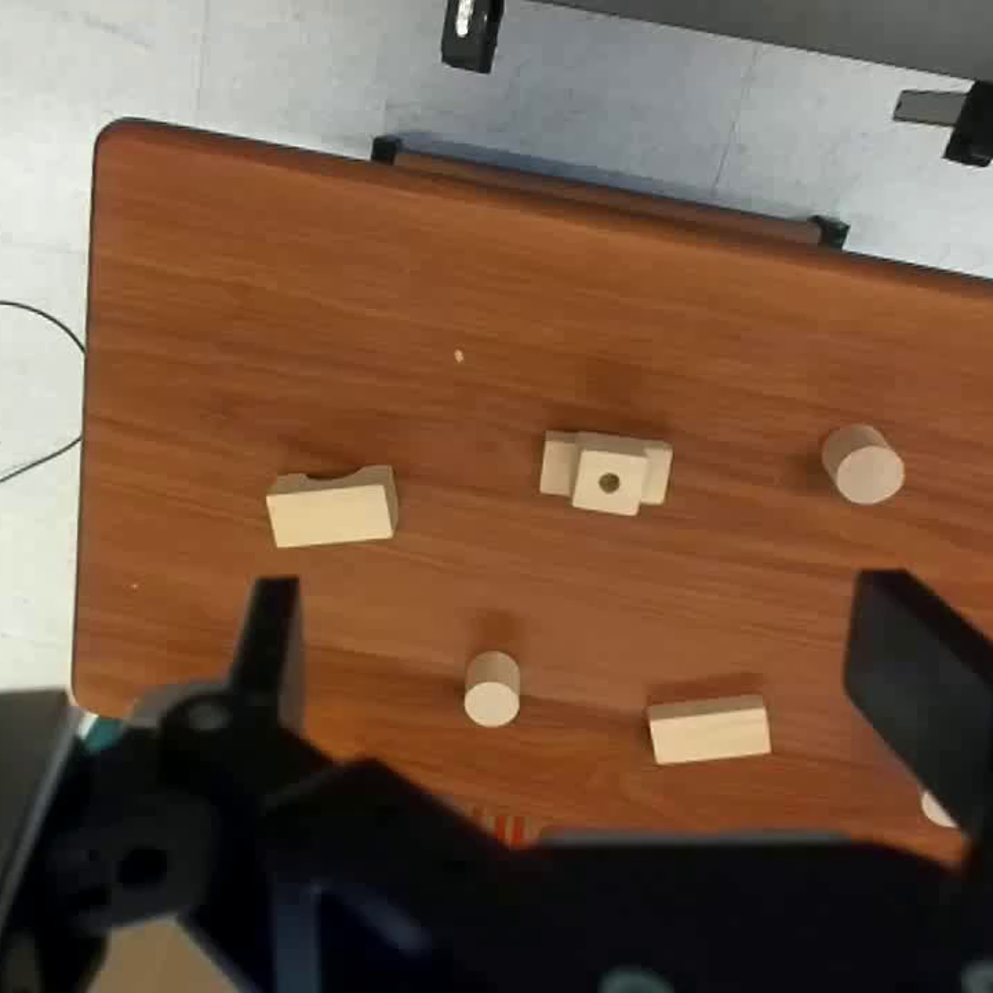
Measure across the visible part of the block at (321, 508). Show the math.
Real size ≈ 6.6 cm
Edge pixels: (269, 514), (396, 500)
Size in the image = √((396 − 269)² + (514 − 500)²) = 128 px
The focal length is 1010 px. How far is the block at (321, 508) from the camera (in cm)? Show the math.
Distance = focal length × real size / size in the image = 1010 × 6.6 / 128 = 52.1 cm
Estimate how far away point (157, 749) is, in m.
0.111
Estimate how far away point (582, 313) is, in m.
0.483
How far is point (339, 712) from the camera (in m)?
0.594
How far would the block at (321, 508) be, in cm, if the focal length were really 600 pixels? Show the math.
Distance = focal length × real size / size in the image = 600 × 6.6 / 128 = 30.9 cm
